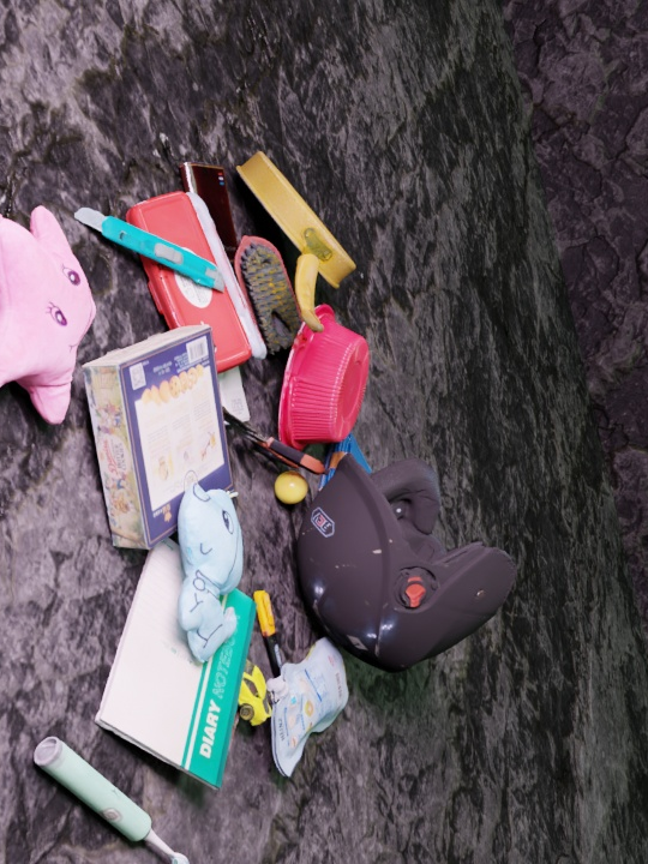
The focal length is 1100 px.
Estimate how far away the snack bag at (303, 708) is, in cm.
125.0
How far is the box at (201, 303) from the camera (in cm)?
120.8
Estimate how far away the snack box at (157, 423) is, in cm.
108.3
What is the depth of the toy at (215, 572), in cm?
107.0
